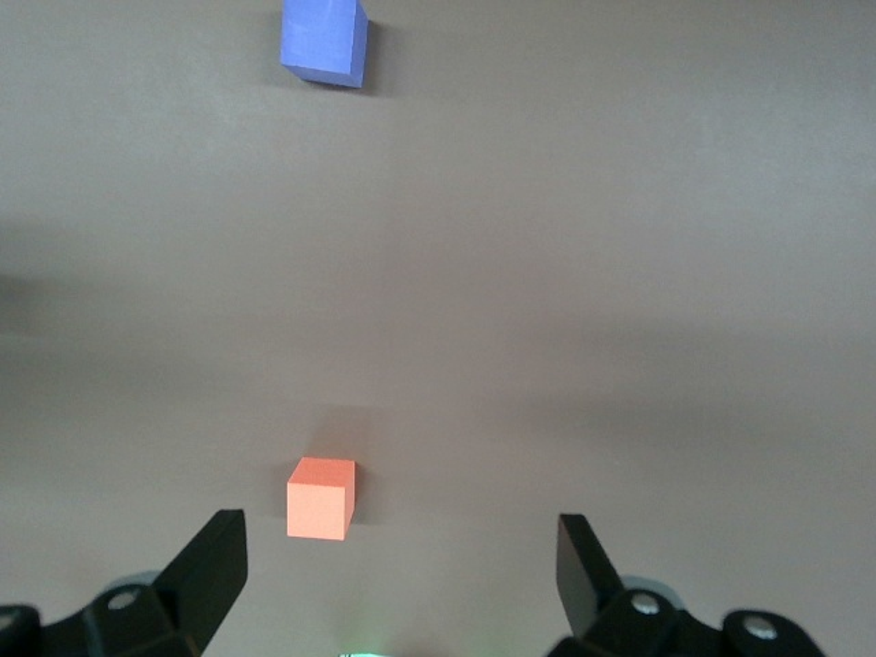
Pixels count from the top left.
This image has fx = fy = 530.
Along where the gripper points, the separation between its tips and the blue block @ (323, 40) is 0.30 m.
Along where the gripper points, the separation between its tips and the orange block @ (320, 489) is 0.37 m.
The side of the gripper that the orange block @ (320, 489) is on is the left.
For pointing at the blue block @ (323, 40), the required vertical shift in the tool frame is up.
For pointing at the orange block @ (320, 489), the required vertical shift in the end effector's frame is down.
